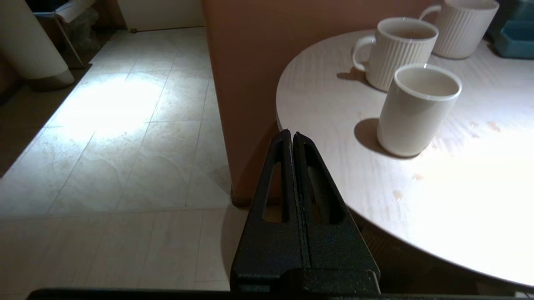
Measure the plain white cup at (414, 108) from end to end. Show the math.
True size: about 12.9 cm
Opposite edges: (392, 153), (436, 66)
Apparent size = sqrt((436 - 392)^2 + (153 - 66)^2) = 97 px
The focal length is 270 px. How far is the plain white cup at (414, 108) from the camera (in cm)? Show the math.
Depth = focal length * true size / apparent size = 270 * 12.9 / 97 = 35.9 cm
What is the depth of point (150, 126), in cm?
155.2
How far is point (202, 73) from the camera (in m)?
1.935
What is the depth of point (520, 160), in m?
0.386
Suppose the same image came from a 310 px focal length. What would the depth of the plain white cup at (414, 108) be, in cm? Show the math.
Depth = focal length * true size / apparent size = 310 * 12.9 / 97 = 41.2 cm
